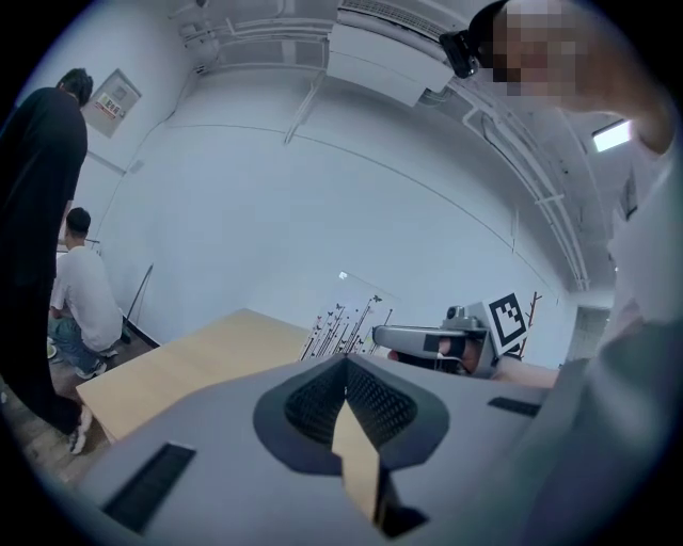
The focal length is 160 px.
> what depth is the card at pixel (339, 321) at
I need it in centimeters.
19.4
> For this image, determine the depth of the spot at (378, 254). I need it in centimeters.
106.3
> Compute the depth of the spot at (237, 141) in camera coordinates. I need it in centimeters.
92.2
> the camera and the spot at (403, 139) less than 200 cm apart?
yes
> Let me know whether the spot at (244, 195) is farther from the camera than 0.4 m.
yes
